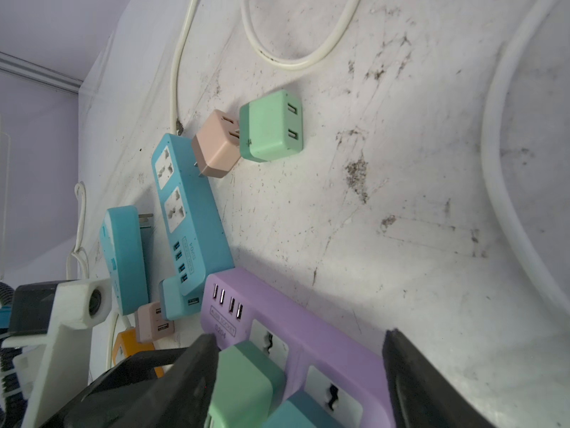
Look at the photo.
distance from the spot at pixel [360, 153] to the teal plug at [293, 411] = 14.3 cm
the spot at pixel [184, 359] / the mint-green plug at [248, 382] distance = 7.7 cm
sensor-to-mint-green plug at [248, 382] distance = 14.0 cm
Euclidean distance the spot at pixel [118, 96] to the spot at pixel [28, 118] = 36.8 cm
